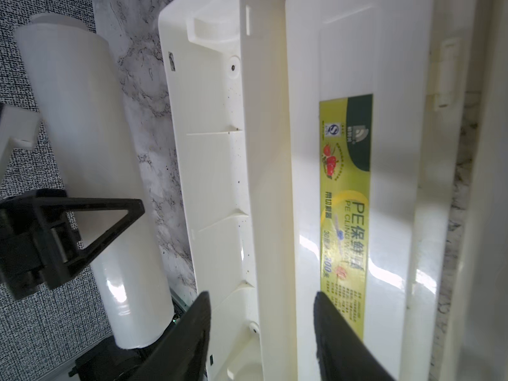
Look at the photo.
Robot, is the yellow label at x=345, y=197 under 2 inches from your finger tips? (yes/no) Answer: no
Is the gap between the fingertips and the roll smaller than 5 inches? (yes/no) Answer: no
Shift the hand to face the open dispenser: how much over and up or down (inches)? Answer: left 2 / up 0
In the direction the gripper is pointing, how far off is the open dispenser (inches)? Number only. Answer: 6
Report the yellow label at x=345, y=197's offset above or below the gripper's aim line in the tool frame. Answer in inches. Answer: up 1
